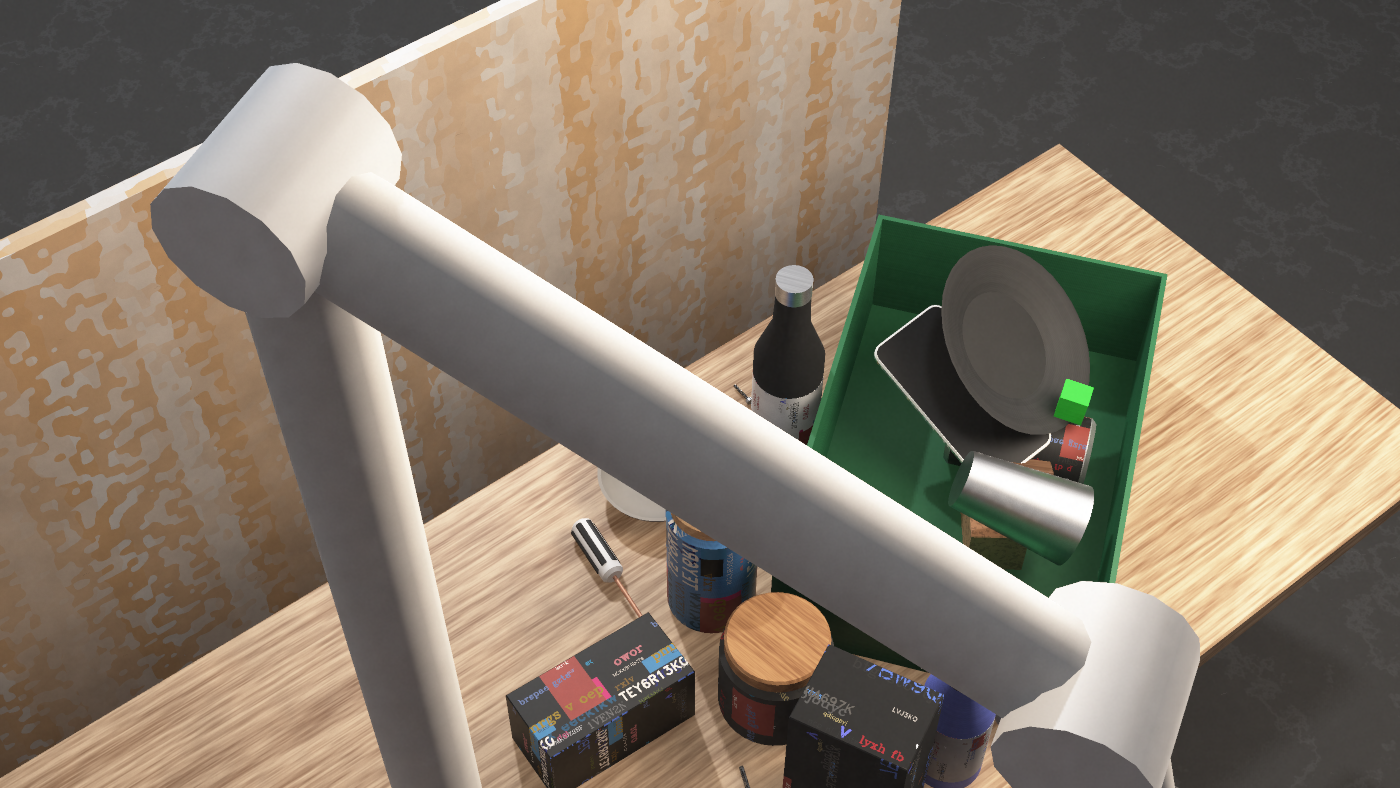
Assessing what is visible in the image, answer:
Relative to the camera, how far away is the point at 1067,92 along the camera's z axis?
297.0 cm

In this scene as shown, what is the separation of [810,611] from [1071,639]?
66.6cm

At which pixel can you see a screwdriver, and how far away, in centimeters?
(600, 555), 153.7 centimeters

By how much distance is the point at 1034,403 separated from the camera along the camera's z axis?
5.111ft

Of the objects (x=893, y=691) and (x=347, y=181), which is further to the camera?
(x=893, y=691)

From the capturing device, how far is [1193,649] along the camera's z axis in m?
0.776

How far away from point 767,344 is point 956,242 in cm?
24.5

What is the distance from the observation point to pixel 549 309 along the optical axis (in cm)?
73.0

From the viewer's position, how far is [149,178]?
149.5 cm

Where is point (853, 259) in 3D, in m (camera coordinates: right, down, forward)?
(0.193, -0.169, 2.299)

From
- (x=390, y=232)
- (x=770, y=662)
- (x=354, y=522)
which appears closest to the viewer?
(x=390, y=232)

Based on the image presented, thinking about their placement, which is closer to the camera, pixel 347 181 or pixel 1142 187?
pixel 347 181

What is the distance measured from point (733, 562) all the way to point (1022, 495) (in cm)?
23.9

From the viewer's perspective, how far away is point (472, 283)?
0.722m

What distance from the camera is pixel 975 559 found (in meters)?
0.760

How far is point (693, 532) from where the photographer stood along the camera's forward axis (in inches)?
55.28

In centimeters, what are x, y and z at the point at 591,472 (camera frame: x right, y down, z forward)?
(-9.6, 7.0, 161.7)

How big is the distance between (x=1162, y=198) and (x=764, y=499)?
2.225 m

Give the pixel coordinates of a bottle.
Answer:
(789, 359)
